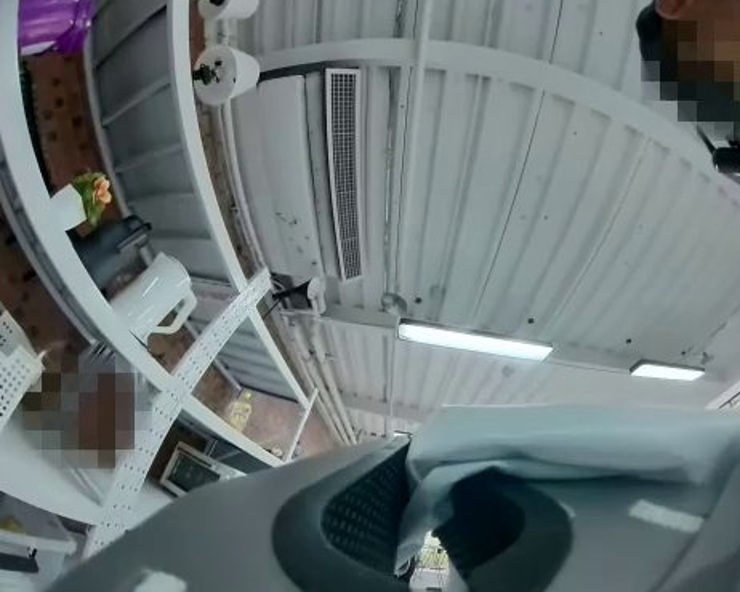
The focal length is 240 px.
more distant: the surface at (x=607, y=349) or the surface at (x=478, y=213): surface at (x=607, y=349)
more distant: the surface at (x=617, y=343) or the surface at (x=593, y=194): surface at (x=617, y=343)
range to the surface at (x=422, y=332) (m): 1.68
